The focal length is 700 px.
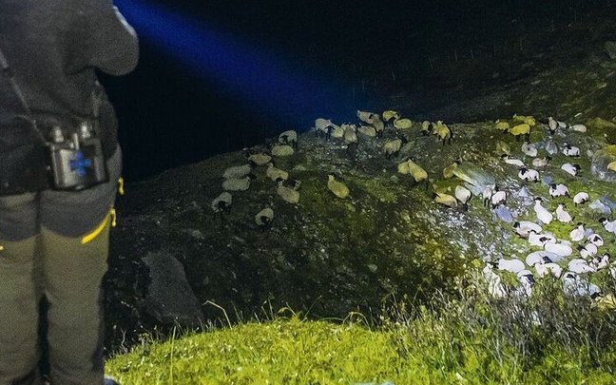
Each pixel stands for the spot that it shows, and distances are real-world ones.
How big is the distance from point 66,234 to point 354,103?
572 inches

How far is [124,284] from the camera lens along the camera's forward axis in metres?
7.57

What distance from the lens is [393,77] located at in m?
18.8

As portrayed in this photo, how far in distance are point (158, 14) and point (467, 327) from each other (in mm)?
27839

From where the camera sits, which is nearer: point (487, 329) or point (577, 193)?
point (487, 329)

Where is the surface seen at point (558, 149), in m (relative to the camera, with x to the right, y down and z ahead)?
(3.74, -0.64, 10.31)

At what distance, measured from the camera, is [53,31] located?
315cm

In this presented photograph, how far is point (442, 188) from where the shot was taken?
9634 millimetres

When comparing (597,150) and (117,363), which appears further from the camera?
(597,150)

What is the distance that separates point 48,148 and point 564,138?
8.86 m

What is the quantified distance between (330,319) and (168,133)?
11.1 meters

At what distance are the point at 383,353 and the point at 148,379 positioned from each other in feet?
5.84

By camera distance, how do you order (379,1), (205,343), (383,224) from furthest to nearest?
(379,1), (383,224), (205,343)

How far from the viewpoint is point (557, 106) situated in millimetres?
13100

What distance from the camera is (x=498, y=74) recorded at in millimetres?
16772

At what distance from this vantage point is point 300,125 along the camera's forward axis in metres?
16.8

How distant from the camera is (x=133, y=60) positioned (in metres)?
3.45

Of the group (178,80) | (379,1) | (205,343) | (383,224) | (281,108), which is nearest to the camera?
(205,343)

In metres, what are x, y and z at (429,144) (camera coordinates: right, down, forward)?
(1.80, -0.72, 10.31)

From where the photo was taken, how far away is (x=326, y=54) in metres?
22.2

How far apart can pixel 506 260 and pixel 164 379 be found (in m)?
4.92

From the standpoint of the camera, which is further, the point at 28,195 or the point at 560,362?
the point at 560,362

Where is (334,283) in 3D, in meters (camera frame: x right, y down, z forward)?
(0.31, 1.04, 8.21)
